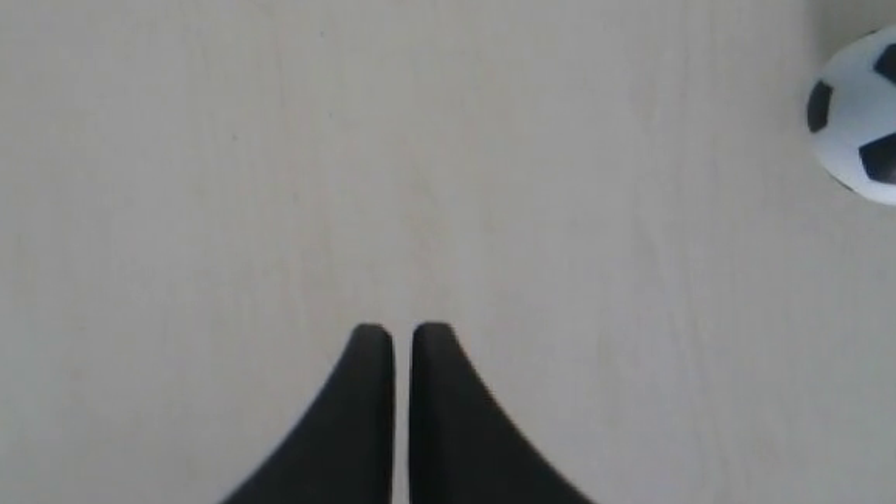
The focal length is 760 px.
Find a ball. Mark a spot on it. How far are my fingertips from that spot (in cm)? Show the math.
Where the fingertips would meet: at (403, 378), depth ≈ 12.0 cm
Ball: at (862, 115), depth ≈ 14.5 cm
Forward = object depth − fingertip depth = 14.5 − 12.0 = 2.5 cm
Right of the fingertips ≈ 8.6 cm
Down from the fingertips ≈ -4.3 cm
Straight-line distance = √(forward² + right² + down²) = √(2.5² + 8.6² + (-4.3)²) = 9.9 cm
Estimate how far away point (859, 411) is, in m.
0.18
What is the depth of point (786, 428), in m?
0.18
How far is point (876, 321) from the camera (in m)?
0.18
